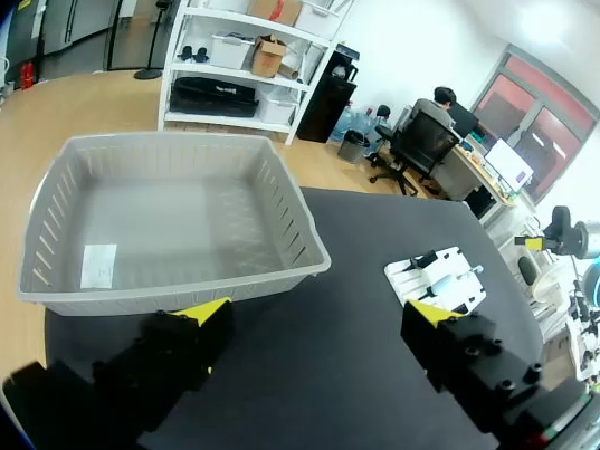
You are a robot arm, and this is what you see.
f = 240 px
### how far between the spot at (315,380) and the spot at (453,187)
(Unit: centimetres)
286.7 centimetres.

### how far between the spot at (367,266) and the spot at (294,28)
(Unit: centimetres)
167.4 centimetres.

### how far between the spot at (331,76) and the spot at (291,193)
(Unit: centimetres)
187.1 centimetres.

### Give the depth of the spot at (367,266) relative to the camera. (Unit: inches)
14.1 inches.

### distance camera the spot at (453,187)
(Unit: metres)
2.354 metres.

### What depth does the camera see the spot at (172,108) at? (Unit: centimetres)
146.2 centimetres.

